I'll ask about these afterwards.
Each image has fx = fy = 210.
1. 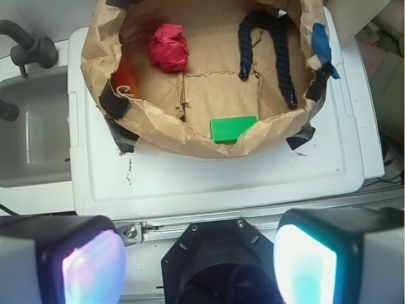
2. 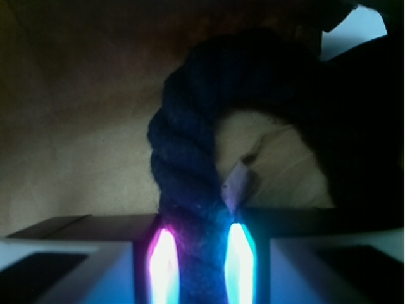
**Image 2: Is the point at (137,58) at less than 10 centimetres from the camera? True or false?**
True.

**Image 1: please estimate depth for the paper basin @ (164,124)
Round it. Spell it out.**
Seventeen centimetres.

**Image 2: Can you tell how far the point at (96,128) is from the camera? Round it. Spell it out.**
Six centimetres.

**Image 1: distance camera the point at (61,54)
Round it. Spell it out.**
Thirty-two centimetres.

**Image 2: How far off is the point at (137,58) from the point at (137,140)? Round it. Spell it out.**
Two centimetres.

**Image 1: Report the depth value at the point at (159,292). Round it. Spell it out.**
Twenty-eight centimetres.

